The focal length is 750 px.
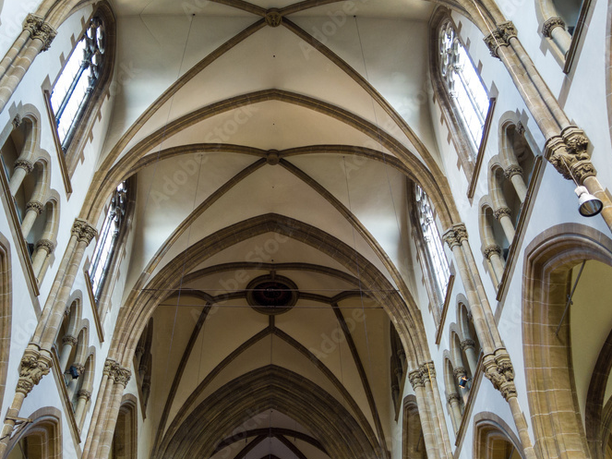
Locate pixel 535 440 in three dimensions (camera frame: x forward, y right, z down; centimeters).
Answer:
(1140, 340, 312)

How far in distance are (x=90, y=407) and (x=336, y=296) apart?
982 cm

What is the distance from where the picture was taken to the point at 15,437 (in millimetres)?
11513

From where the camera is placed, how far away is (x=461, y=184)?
16.0m

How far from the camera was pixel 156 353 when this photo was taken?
24.7 metres

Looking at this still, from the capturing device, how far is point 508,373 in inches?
493

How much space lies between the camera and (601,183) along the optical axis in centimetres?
900

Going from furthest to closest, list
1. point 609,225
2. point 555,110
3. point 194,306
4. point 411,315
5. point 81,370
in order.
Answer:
point 194,306 → point 411,315 → point 81,370 → point 555,110 → point 609,225

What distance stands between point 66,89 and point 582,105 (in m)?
10.0

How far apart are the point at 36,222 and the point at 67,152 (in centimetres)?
199

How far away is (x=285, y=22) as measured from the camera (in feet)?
57.2

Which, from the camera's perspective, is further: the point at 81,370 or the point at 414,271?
the point at 414,271

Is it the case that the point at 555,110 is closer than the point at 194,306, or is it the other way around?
the point at 555,110

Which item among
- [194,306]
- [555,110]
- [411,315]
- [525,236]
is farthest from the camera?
[194,306]

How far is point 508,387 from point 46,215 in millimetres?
8721

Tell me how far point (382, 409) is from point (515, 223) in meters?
13.2

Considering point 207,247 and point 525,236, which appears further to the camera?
point 207,247

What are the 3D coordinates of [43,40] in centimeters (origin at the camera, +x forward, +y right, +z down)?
(1192, -423, -305)

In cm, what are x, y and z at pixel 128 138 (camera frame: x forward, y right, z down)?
(1705, -405, -207)

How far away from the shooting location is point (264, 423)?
97.0ft

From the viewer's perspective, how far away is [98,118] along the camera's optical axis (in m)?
16.7

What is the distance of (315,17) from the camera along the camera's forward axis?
57.3ft

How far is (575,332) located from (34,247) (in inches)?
369
